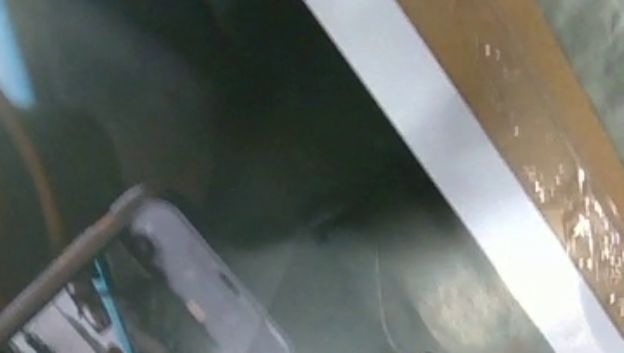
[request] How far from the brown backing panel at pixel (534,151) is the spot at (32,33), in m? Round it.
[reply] I get 0.13 meters.
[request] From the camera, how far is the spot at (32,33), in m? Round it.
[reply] Its depth is about 0.19 meters.
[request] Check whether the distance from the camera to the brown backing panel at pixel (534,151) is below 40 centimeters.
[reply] yes
